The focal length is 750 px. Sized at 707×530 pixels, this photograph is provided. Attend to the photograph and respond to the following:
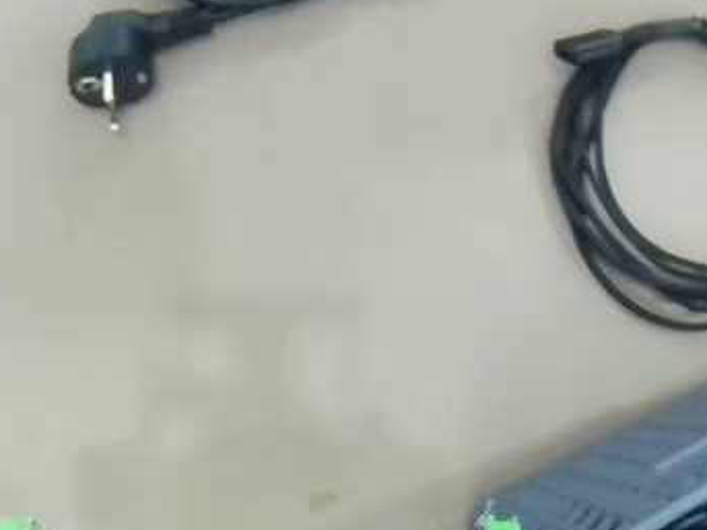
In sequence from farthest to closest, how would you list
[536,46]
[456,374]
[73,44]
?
[536,46], [456,374], [73,44]

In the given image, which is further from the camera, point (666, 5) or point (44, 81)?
point (666, 5)

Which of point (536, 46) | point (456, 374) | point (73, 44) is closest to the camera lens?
point (73, 44)

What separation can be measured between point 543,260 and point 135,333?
7.43 inches

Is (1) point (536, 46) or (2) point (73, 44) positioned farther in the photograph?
(1) point (536, 46)

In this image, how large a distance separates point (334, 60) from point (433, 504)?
208mm

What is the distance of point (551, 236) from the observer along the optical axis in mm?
350

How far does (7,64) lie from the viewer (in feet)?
1.031

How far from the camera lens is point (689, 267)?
0.348 m

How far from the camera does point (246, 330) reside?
319 millimetres

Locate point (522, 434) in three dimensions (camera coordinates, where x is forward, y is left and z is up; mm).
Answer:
(336, -78, -78)

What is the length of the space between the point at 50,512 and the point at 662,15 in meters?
0.399

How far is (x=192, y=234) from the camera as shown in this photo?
1.051 feet

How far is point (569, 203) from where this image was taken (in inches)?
13.67

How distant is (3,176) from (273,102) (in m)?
0.126

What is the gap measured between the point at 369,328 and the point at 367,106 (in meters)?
0.102

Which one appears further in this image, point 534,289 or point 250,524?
point 534,289

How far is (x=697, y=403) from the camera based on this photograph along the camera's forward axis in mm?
333

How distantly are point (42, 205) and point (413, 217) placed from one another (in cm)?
16.6

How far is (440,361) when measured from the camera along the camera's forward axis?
13.10 inches

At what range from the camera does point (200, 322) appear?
0.316 meters

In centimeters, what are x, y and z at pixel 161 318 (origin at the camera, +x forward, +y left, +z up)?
(31.4, 8.2, -2.2)

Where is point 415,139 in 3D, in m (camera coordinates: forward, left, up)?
(0.343, -0.028, 0.058)
